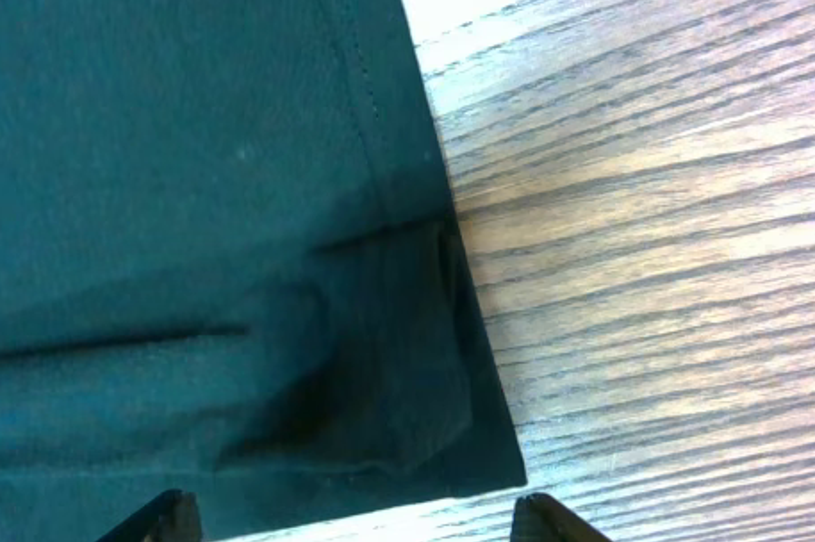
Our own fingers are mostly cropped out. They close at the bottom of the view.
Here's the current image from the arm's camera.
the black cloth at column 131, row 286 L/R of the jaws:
left
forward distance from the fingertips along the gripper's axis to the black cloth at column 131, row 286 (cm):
7.4
